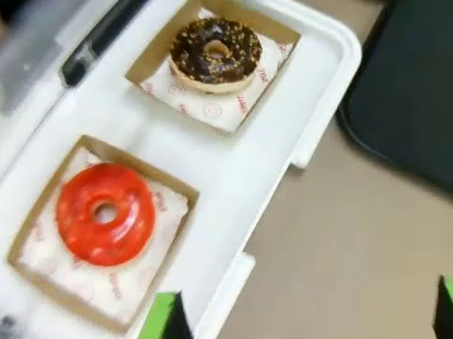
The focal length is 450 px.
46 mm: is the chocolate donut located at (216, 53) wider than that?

yes

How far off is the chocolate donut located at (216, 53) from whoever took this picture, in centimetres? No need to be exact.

~45 cm

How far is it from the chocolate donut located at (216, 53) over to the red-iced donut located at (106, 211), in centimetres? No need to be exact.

~19 cm

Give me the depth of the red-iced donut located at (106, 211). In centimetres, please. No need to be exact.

~38 cm

